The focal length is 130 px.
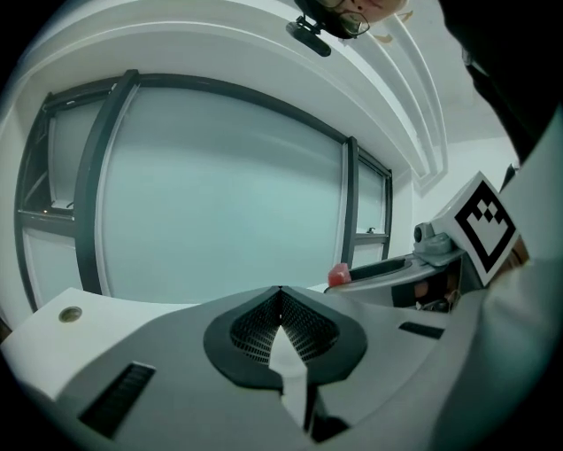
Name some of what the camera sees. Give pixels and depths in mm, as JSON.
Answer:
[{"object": "meat", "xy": [340, 275], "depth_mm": 130}]

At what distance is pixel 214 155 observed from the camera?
595 mm

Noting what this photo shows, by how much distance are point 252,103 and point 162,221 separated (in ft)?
2.757

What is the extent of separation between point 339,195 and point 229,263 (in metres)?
0.942

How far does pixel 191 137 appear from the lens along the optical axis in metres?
0.529

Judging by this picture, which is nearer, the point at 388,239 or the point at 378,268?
the point at 378,268

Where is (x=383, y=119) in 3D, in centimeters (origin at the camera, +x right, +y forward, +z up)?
(90.3, 81.3, 93.5)

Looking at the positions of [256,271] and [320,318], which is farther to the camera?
[256,271]

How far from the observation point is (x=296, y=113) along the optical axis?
73.8cm

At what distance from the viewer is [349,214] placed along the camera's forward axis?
3.297 feet

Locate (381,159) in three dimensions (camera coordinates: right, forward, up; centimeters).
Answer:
(109.4, 117.8, 72.7)

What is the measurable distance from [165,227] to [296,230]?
0.731 metres

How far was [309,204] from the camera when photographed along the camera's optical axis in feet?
2.910

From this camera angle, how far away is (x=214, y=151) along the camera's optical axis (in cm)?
59.3

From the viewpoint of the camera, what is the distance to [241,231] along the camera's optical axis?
696 millimetres

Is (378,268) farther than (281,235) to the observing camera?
No

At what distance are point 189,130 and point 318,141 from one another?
33.36 inches

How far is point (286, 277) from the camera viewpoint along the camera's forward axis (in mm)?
853
